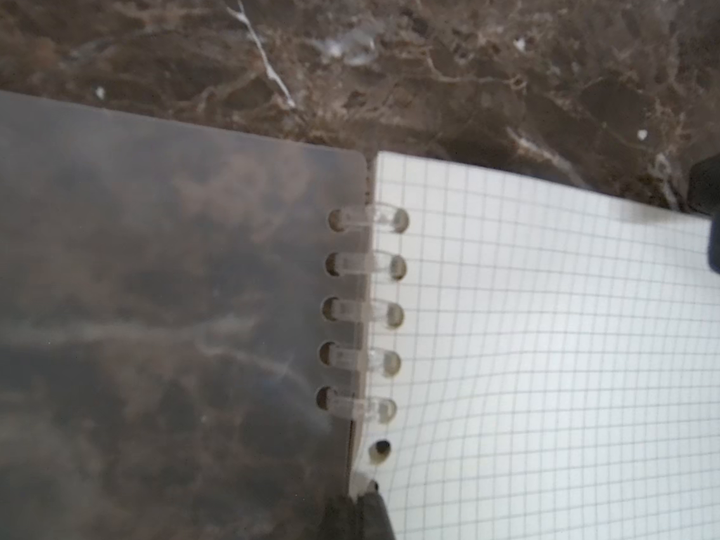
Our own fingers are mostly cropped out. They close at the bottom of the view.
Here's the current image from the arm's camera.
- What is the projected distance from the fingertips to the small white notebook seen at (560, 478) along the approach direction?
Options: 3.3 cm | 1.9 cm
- 1.9 cm
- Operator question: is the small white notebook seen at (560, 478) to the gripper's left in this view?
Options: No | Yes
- No
